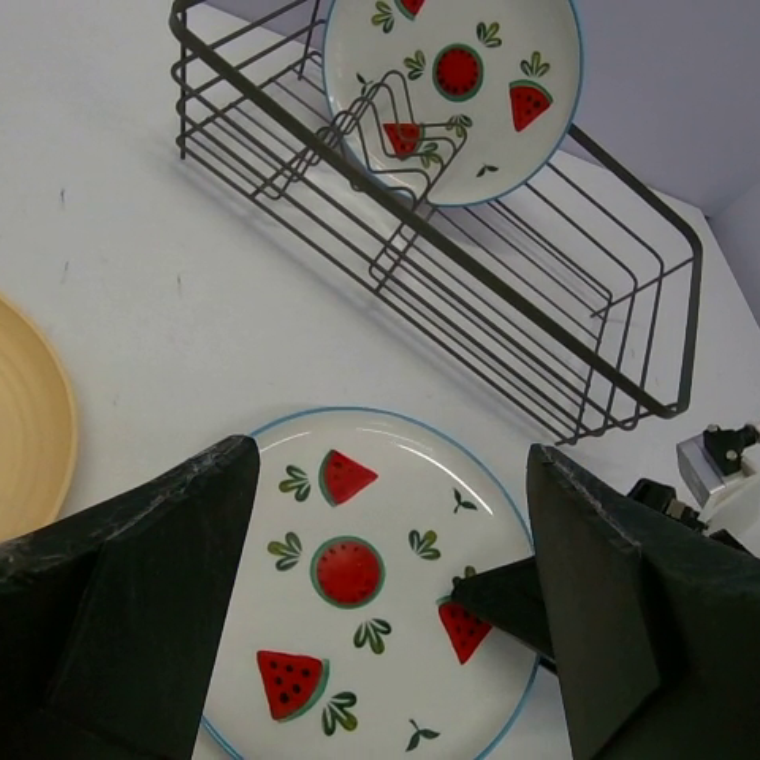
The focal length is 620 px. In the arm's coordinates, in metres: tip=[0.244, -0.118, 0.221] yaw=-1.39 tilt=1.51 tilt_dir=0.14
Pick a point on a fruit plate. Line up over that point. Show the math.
Fruit plate: pixel (488, 67)
Spot straight below the gripper: (180, 632)
Gap right in the picture ~ 0.113 m
Gap up in the picture ~ 0.404 m
Picture right, in the arm's axes = (cos(yaw), sin(yaw)) = (cos(-1.39), sin(-1.39)) = (0.180, -0.984)
Picture up, in the arm's axes = (-sin(yaw), cos(yaw)) = (0.984, 0.180)
Move = gap right * picture right + gap up * picture up = 0.113 * (0.180, -0.984) + 0.404 * (0.984, 0.180) = (0.418, -0.038) m
New position = tip + move = (0.244, -0.118) + (0.418, -0.038) = (0.662, -0.156) m
Length of the move = sqrt(0.418**2 + (-0.038)**2) = 0.420 m
Lined up before the move (within 0.02 m)? 0.420 >= 0.02, so no
